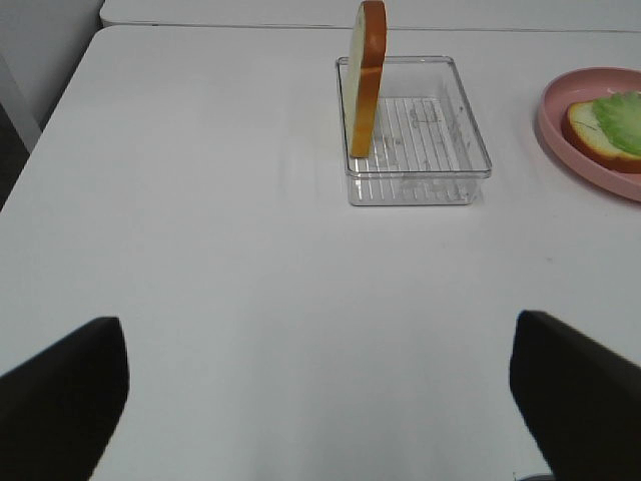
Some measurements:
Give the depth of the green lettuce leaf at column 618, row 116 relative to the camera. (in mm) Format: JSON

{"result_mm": 522}

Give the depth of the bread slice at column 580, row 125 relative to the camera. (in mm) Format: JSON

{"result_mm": 527}

